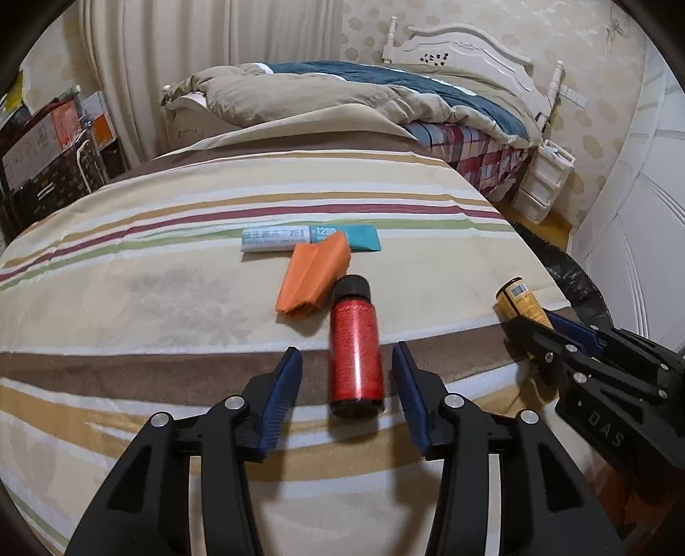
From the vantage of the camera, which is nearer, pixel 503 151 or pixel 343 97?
pixel 343 97

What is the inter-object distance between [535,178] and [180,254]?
196.2cm

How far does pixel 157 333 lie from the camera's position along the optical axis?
123 mm

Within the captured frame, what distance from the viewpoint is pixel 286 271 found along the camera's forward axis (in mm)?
161

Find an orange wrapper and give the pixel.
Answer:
(315, 274)

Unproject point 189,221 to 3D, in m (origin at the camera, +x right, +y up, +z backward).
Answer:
(-0.127, 0.054, -0.184)

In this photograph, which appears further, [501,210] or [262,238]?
[501,210]

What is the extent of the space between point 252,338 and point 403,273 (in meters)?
0.101

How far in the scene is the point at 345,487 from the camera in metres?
0.089

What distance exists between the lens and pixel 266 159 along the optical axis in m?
0.254

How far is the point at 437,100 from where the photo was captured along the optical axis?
46.4 centimetres

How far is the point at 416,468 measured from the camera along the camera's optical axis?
0.095m

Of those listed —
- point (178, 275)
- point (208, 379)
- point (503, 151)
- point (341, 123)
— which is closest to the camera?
point (208, 379)

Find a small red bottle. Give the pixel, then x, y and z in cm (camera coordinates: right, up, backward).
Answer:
[354,351], at (0.4, -2.7, -10.9)

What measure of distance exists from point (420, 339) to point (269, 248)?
0.351 feet

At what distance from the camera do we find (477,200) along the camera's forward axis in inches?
9.72

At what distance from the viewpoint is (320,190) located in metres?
0.222

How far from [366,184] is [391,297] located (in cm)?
13.1

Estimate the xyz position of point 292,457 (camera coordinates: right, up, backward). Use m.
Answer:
(-0.022, -0.074, -0.096)
